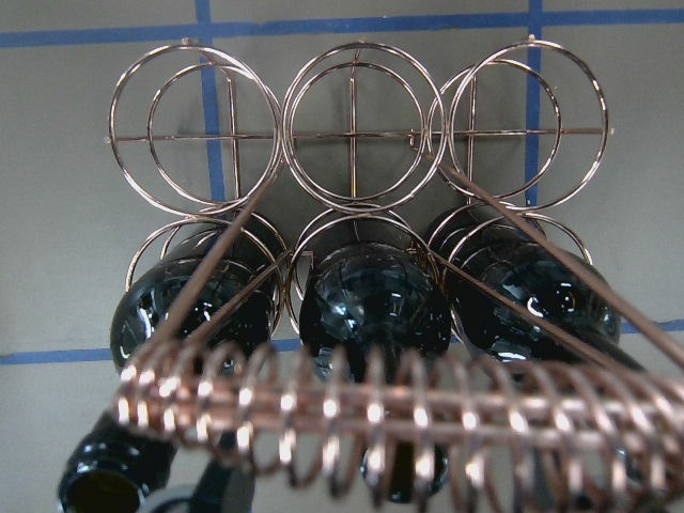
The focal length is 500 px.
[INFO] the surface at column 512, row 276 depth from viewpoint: 23 centimetres
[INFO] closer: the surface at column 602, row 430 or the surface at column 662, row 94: The surface at column 602, row 430
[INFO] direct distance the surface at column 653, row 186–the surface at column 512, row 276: 23 centimetres
